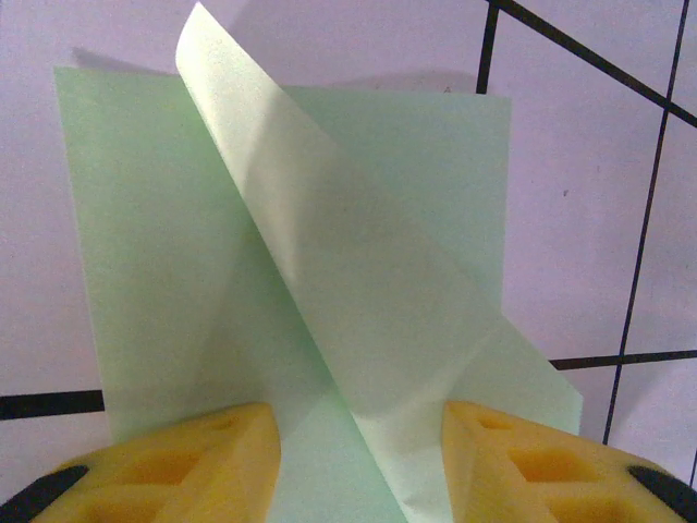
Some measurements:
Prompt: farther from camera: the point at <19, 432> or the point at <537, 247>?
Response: The point at <537, 247>.

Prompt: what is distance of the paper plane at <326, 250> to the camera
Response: 9.2 centimeters.

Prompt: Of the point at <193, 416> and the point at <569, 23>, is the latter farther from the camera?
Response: Yes.

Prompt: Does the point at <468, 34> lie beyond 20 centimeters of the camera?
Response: No.

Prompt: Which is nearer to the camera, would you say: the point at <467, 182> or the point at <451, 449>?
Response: The point at <451, 449>.

